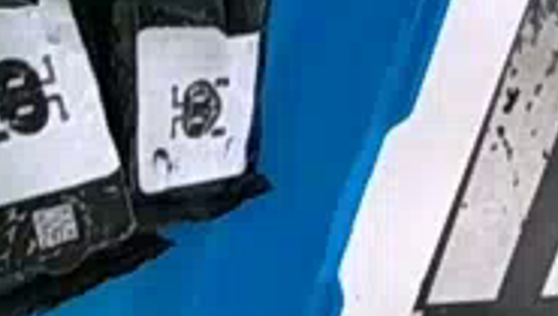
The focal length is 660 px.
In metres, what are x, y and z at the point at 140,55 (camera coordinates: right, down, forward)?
(-0.052, -0.038, 0.248)

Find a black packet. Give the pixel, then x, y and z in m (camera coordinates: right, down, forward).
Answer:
(19, 121), at (-0.085, -0.012, 0.213)

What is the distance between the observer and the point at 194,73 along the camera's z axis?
0.265 metres

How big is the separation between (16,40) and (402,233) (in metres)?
0.303

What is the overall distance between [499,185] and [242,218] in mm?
1789

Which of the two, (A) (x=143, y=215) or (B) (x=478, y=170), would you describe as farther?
(B) (x=478, y=170)

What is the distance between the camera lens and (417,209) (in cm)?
44.9

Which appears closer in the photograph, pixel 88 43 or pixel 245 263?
pixel 88 43

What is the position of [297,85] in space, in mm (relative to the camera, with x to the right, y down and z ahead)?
(8, -34, 316)

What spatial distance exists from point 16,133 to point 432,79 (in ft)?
0.907

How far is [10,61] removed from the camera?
0.693ft

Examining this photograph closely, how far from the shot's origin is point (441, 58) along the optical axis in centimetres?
41.8

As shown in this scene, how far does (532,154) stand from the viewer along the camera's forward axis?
6.744 ft

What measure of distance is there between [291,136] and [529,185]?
194.9 centimetres

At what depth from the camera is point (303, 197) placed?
30.7 centimetres

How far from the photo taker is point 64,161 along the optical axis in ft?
0.735

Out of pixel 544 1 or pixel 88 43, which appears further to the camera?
pixel 544 1

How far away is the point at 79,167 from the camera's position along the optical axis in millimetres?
228
